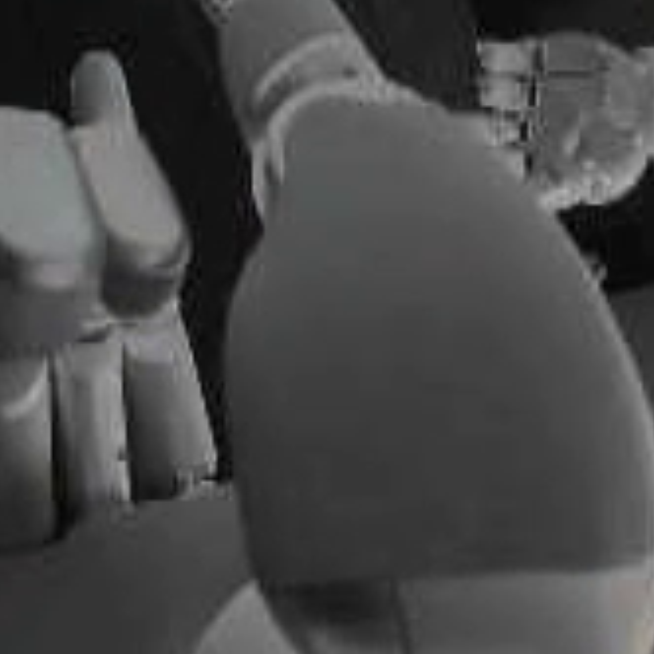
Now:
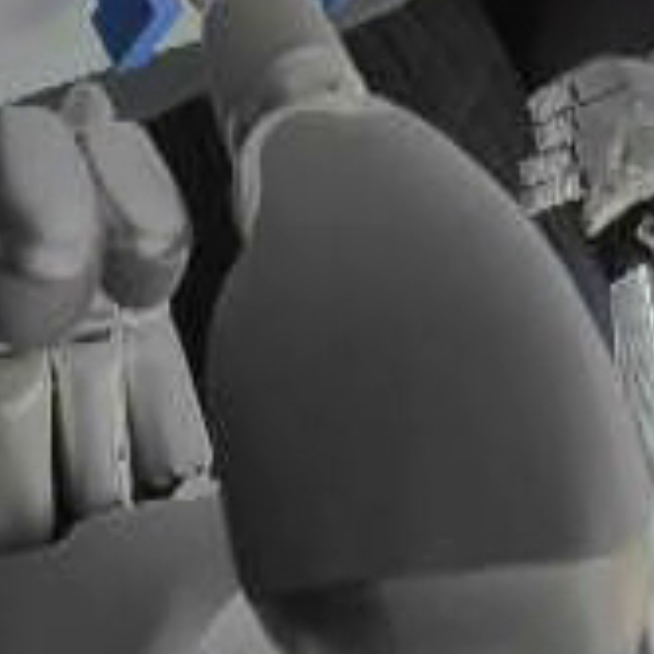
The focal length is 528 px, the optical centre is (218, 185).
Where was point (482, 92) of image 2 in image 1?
[450, 79]
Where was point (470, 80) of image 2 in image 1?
[440, 64]
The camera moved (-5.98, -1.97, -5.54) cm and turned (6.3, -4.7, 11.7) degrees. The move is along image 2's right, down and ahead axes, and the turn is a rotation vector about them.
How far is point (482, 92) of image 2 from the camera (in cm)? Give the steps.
Match in image 1: (450, 79)
Lens distortion: too large to triangulate
Depth ≈ 203.5 cm
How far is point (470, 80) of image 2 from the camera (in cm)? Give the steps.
Match in image 1: (440, 64)
Lens distortion: too large to triangulate
Depth ≈ 199.8 cm
